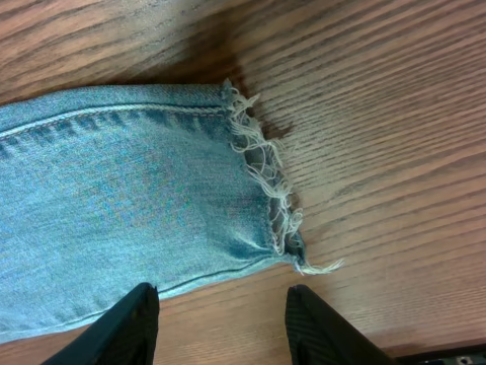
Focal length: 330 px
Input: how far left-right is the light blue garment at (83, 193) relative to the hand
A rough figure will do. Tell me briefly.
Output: About 69 mm to the left, I think.
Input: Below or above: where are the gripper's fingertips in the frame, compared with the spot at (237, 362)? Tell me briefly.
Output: The gripper's fingertips appear above the spot at (237, 362) in the frame.
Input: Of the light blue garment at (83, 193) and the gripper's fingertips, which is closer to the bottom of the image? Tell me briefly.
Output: The gripper's fingertips are closer to the bottom edge than the light blue garment at (83, 193).
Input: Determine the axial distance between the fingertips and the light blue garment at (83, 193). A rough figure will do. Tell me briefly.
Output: 74 mm ahead.
